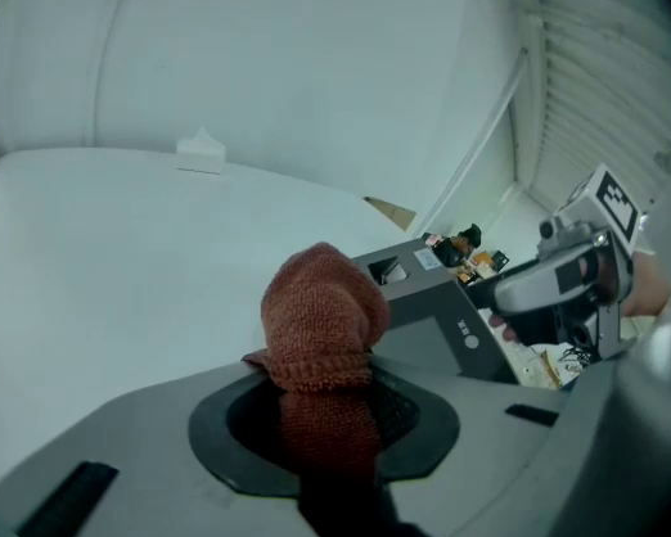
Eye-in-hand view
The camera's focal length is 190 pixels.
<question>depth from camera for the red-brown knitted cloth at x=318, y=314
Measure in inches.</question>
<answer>around 3 in</answer>
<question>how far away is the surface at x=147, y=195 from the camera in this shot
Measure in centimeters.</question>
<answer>around 20 cm</answer>
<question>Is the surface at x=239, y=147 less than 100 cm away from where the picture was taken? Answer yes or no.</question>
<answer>yes</answer>
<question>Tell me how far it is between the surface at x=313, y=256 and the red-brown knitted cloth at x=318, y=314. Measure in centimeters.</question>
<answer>around 3 cm</answer>
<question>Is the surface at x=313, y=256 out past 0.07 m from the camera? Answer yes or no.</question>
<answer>yes</answer>
